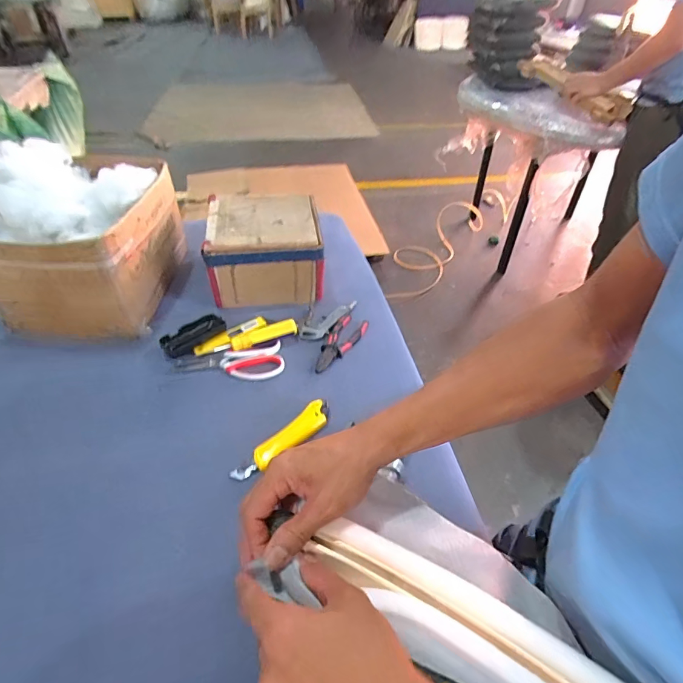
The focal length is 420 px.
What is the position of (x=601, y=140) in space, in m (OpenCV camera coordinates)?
(0.981, -0.757, 1.595)

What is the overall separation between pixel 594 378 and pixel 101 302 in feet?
2.279

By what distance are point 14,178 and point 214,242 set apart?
31.5 cm

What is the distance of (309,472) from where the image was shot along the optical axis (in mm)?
333

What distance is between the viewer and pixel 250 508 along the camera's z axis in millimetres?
335

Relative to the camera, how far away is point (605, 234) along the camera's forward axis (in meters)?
1.685

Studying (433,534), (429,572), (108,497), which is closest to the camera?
(429,572)

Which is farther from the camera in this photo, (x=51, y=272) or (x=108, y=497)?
(x=51, y=272)

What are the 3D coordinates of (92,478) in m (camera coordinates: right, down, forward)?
(-0.333, 0.183, 0.566)

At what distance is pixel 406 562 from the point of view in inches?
12.51

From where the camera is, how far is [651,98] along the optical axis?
4.578 ft

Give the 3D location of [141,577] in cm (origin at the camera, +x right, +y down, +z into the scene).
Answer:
(-22.2, 26.3, 47.0)

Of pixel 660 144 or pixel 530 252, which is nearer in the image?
pixel 660 144

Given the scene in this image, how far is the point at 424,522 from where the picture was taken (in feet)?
1.240

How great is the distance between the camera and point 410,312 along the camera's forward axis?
203.6 cm

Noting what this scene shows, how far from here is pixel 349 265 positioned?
37.22 inches

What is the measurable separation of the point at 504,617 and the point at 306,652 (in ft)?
0.449

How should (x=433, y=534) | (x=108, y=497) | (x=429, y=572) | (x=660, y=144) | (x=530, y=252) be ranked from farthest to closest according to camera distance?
(x=530, y=252) > (x=660, y=144) > (x=108, y=497) > (x=433, y=534) > (x=429, y=572)

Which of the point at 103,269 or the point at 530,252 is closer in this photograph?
the point at 103,269

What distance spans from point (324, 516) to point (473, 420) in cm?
14.7

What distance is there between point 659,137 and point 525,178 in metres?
0.509

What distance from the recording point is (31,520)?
1.701 ft

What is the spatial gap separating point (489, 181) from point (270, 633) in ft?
8.990
